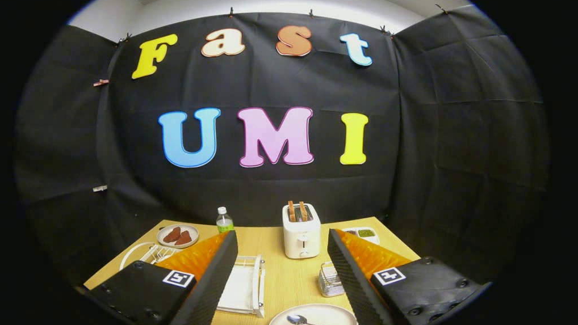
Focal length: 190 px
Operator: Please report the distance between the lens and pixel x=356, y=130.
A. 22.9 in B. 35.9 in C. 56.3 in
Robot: B
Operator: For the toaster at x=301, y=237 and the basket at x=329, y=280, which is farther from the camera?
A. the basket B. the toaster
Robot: B
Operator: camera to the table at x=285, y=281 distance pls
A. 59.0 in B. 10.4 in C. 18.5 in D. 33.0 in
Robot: C
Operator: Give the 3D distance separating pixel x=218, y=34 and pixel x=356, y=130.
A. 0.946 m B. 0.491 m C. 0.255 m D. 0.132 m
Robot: A
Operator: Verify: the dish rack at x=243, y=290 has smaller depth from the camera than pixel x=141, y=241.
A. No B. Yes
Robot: B
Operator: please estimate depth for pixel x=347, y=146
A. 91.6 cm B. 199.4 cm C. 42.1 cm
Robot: A
